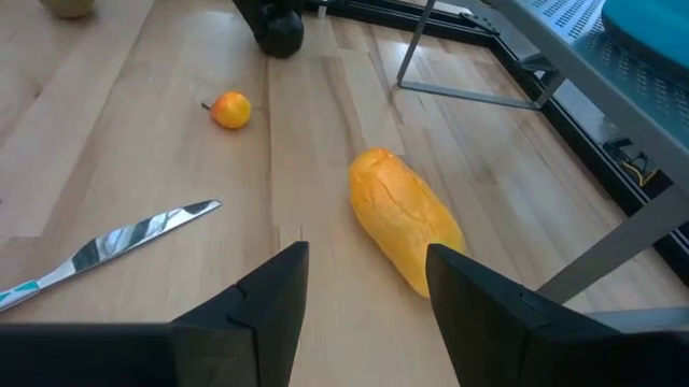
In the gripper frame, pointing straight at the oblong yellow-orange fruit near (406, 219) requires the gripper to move down.
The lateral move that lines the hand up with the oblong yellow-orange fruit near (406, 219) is 0.033 meters to the right.
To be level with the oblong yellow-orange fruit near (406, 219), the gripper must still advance 0.117 meters.
